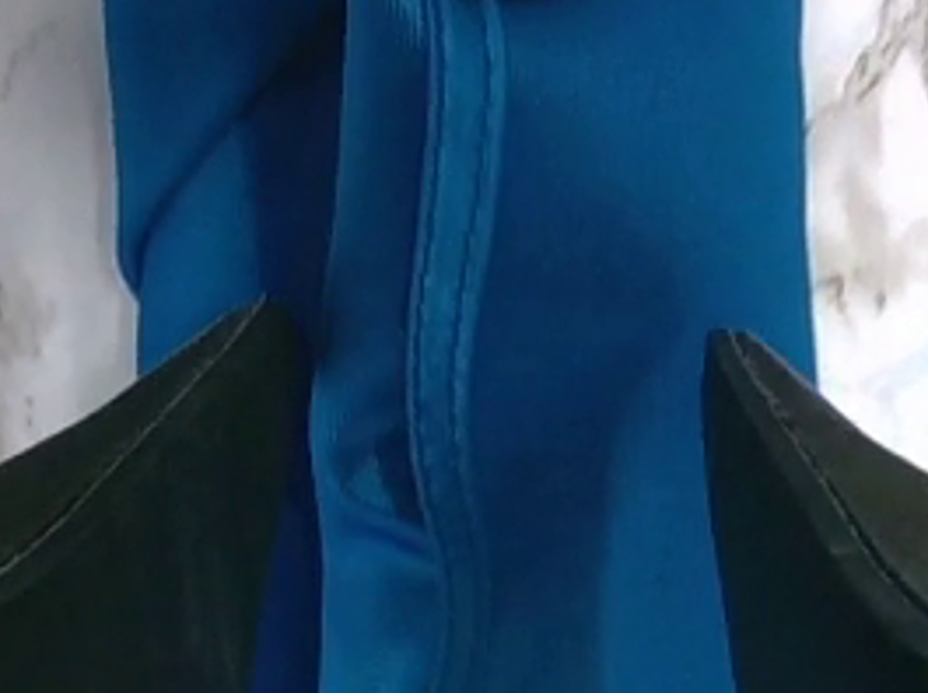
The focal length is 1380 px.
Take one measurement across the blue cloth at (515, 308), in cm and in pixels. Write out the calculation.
True span: about 8.2 cm
Edges: (140, 311), (805, 307)
Span in the image = sqrt((805 - 140)^2 + (311 - 307)^2) = 665 px
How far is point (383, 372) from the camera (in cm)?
15.0
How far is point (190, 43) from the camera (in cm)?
16.3
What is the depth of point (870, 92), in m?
0.198
